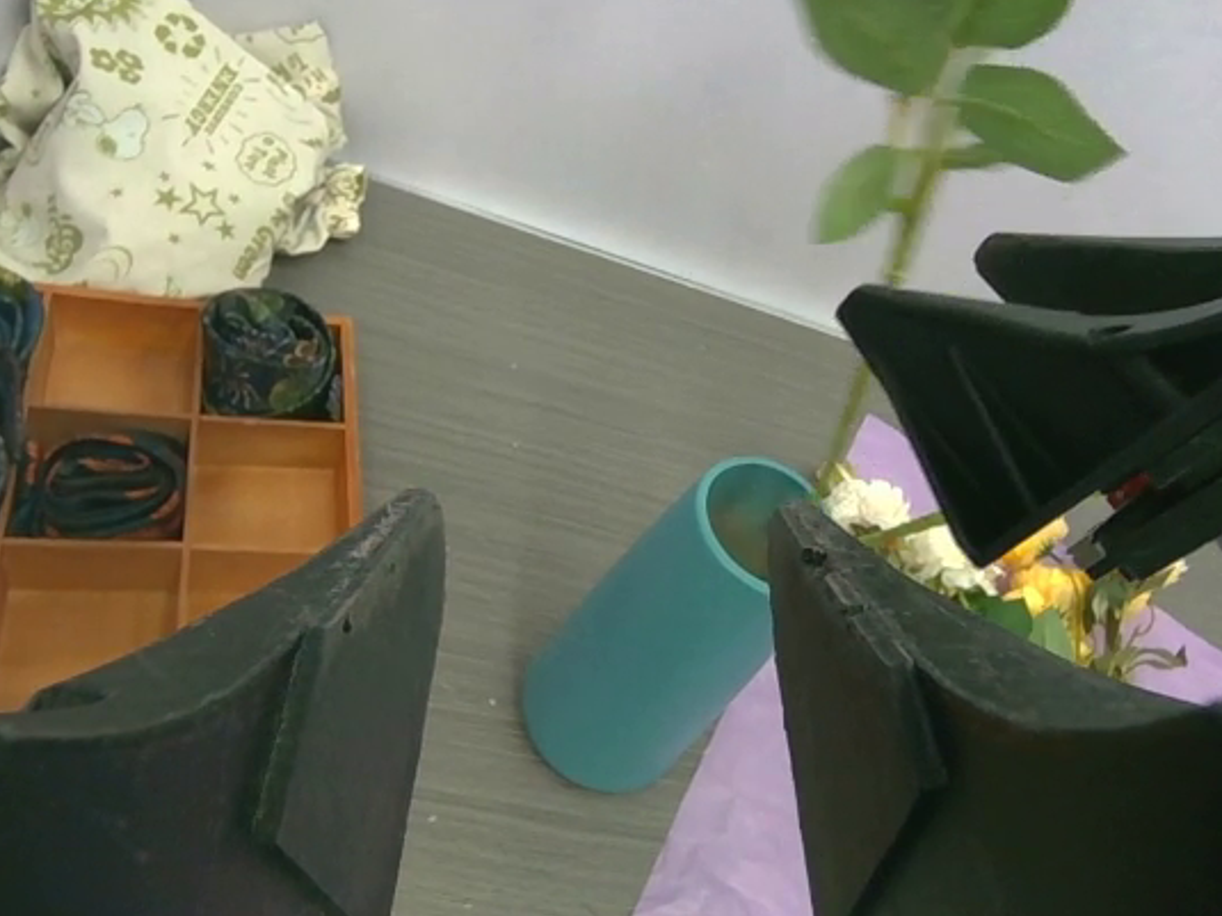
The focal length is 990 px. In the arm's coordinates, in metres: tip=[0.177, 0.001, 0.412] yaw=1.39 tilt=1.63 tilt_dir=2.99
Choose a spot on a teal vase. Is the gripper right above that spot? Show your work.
Teal vase: pixel (663, 643)
Where the gripper would land: below the image
Offset right in the image ~ 0.122 m
Offset up in the image ~ 0.136 m
Image right, in the arm's axes = (cos(yaw), sin(yaw)) = (cos(1.39), sin(1.39)) = (0.180, 0.984)
Image up, in the arm's axes = (-sin(yaw), cos(yaw)) = (-0.984, 0.180)
Move = offset right * image right + offset up * image up = 0.122 * (0.180, 0.984) + 0.136 * (-0.984, 0.180) = (-0.112, 0.145) m
Target = tip + move = (0.177, 0.001) + (-0.112, 0.145) = (0.065, 0.146) m
Distance to move = sqrt((-0.112)**2 + 0.145**2) = 0.183 m
Lined up (within 0.02 m)? 0.183 >= 0.02, so no
